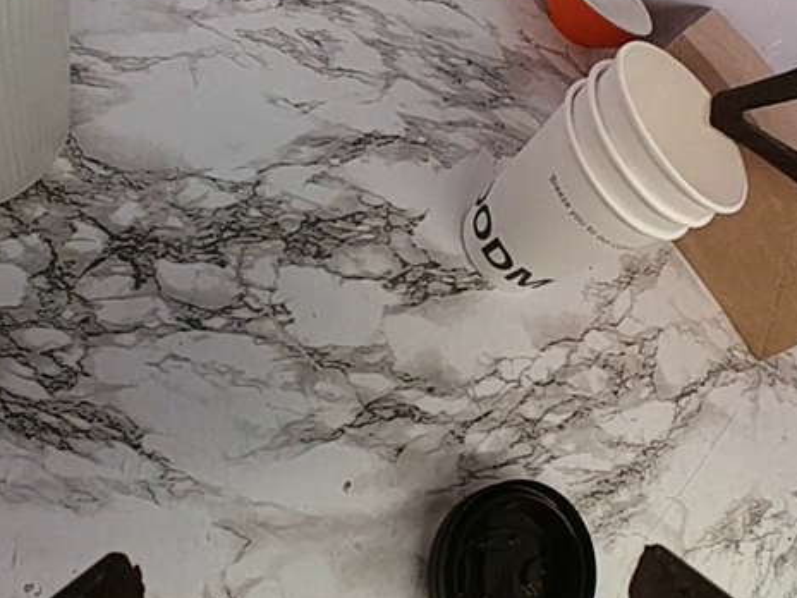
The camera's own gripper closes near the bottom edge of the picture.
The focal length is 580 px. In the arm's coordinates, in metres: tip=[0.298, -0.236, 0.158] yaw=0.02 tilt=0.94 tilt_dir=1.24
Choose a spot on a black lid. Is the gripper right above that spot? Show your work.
Black lid: at (512, 552)
Going straight down, the gripper lands at: (233, 558)
Error right in the picture ~ 0.123 m
Error up in the picture ~ 0.001 m
Picture right, in the arm's axes = (cos(yaw), sin(yaw)) = (cos(0.02), sin(0.02)) = (1.000, 0.020)
Picture up, in the arm's axes = (-sin(yaw), cos(yaw)) = (-0.020, 1.000)
Move = error right * picture right + error up * picture up = 0.123 * (1.000, 0.020) + 0.001 * (-0.020, 1.000) = (0.123, 0.003) m
Goal = tip + move = (0.298, -0.236) + (0.123, 0.003) = (0.421, -0.233) m
Length of the move = sqrt(0.123**2 + 0.003**2) = 0.123 m
Lined up (within 0.02 m)? 0.123 >= 0.02, so no
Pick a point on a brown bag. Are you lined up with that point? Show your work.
Brown bag: at (784, 267)
Going straight down, the gripper lands at: (233, 558)
Error right in the picture ~ 0.381 m
Error up in the picture ~ 0.177 m
Picture right, in the arm's axes = (cos(yaw), sin(yaw)) = (cos(0.02), sin(0.02)) = (1.000, 0.020)
Picture up, in the arm's axes = (-sin(yaw), cos(yaw)) = (-0.020, 1.000)
Move = error right * picture right + error up * picture up = 0.381 * (1.000, 0.020) + 0.177 * (-0.020, 1.000) = (0.377, 0.185) m
Goal = tip + move = (0.298, -0.236) + (0.377, 0.185) = (0.675, -0.051) m
Length of the move = sqrt(0.377**2 + 0.185**2) = 0.420 m
Lined up (within 0.02 m)? 0.420 >= 0.02, so no
